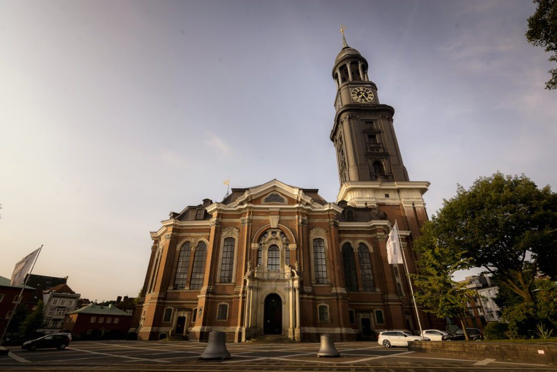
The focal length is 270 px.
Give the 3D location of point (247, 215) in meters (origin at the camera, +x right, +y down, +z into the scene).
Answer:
(-3.68, 3.45, 31.69)

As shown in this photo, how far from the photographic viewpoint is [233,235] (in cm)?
3145

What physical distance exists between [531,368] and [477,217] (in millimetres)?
15101

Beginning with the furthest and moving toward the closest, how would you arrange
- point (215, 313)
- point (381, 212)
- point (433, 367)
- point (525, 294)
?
point (381, 212) > point (215, 313) > point (525, 294) > point (433, 367)

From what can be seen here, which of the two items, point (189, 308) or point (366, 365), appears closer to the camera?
point (366, 365)

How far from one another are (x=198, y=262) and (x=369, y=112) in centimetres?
4054

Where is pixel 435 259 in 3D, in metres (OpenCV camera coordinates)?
(13.54, 6.30, 23.42)

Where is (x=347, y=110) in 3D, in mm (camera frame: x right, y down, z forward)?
(13337, -14462, 52156)

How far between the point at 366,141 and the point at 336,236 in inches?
969

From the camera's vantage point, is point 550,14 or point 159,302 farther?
point 159,302

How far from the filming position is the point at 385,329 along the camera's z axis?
28828mm

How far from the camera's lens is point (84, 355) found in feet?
51.1

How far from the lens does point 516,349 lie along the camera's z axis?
12.1 metres

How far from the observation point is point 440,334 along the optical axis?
77.5ft

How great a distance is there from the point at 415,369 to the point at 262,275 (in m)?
19.5

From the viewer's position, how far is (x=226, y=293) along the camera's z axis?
93.4ft

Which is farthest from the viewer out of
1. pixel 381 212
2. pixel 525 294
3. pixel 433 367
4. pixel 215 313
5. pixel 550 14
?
pixel 381 212

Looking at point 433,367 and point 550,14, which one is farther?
point 550,14

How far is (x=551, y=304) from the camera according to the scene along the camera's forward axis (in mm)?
17906

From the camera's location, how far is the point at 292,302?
2633 cm

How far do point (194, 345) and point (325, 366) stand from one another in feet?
50.5

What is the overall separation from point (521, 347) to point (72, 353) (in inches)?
971

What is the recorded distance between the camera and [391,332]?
2164 centimetres
